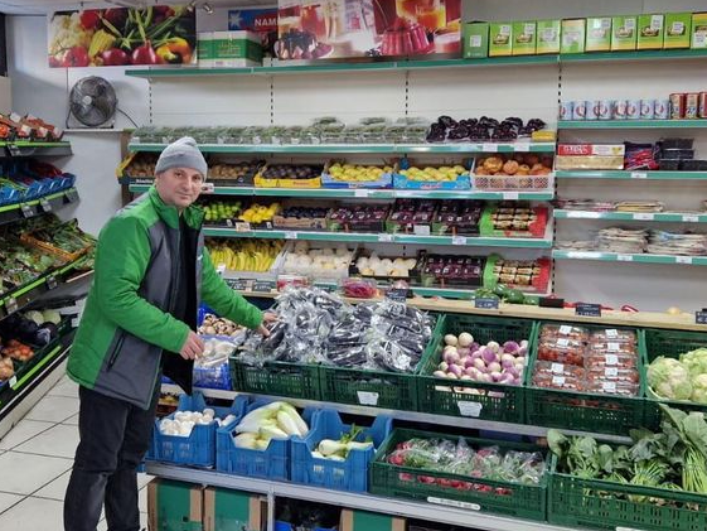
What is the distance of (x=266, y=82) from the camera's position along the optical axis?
7188 millimetres

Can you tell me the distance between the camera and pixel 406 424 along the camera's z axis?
4.42 m

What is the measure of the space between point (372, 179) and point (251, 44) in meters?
1.46

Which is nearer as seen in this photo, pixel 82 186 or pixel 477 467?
pixel 477 467

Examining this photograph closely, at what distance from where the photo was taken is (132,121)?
7576 millimetres

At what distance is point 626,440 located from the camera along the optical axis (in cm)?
366

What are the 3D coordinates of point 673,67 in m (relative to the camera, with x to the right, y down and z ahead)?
(2.18, -1.35, 6.33)

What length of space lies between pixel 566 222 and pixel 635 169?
70cm

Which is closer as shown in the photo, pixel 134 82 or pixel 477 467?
pixel 477 467

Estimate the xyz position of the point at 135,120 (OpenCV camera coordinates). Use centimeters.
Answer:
(-190, -126, 757)

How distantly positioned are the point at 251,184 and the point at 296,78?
967 millimetres

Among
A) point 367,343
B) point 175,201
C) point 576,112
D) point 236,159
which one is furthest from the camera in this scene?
point 236,159

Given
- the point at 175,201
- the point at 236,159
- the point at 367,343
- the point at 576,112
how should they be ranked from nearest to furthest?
the point at 175,201, the point at 367,343, the point at 576,112, the point at 236,159

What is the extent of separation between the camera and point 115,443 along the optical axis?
349 centimetres

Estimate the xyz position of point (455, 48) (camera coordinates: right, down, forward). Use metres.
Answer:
(0.70, -1.50, 6.27)

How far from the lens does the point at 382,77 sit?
689 cm

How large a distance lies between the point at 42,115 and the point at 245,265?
8.36 ft

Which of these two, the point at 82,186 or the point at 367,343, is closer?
the point at 367,343

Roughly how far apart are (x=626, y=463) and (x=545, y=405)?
404 millimetres

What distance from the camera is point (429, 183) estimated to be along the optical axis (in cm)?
630

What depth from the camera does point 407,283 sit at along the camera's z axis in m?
6.47

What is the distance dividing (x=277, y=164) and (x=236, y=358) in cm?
320

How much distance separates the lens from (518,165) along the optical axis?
6.27 meters
